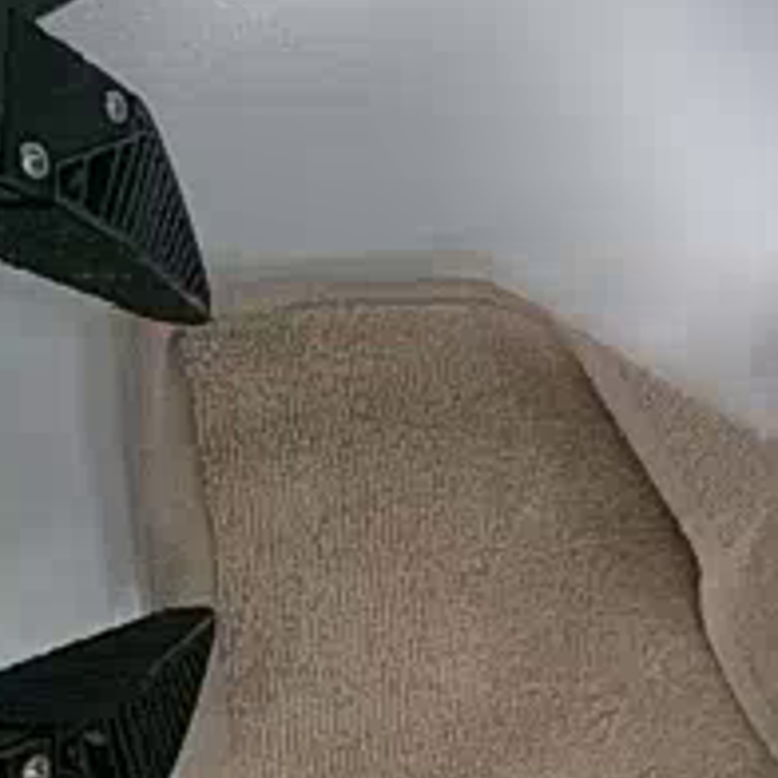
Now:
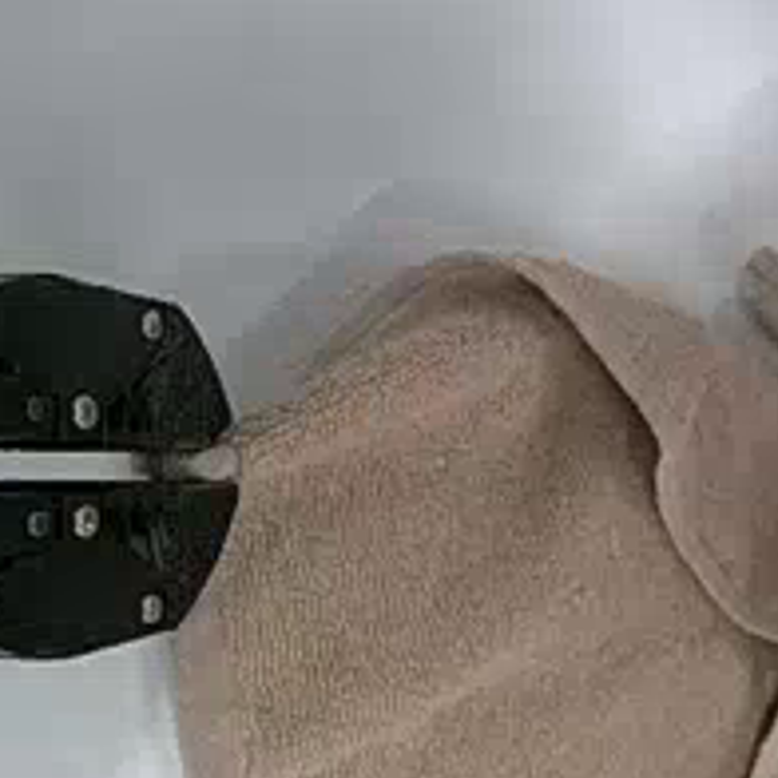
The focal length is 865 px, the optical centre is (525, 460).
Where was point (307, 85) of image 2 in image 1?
[337, 211]
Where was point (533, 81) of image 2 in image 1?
[575, 203]
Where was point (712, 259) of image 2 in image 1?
[757, 387]
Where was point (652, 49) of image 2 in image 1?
[699, 169]
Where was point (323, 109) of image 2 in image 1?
[353, 235]
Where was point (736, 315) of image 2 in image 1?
out of view
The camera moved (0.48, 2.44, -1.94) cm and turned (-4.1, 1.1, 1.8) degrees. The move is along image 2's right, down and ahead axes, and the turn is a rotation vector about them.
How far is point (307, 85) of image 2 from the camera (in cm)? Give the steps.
In image 1: (337, 211)
Lens distortion: small
Without the rotation = (337, 211) rotated by (4.1, -1.1, -1.8) degrees = (306, 148)
Disparity in y = 148 - 85 = 63 px
Pixels from centre = 148 - 460 = -312 px
Depth = (focal length * move down - pixels from centre * move ahead) / disparity = (865 * 2.44 - (-312) * (-1.94)) / 63 = (2110.6 - 605.28) / 63 = 1505.32 / 63 = 23.9 cm
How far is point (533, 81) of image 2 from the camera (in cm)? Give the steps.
In image 1: (575, 203)
Lens distortion: small
Without the rotation = (575, 203) rotated by (4.1, -1.1, -1.8) degrees = (550, 133)
Disparity in y = 133 - 81 = 52 px
Pixels from centre = 133 - 460 = -327 px
Depth = (focal length * move down - pixels from centre * move ahead) / disparity = (865 * 2.44 - (-327) * (-1.94)) / 52 = (2110.6 - 634.38) / 52 = 1476.22 / 52 = 28.4 cm
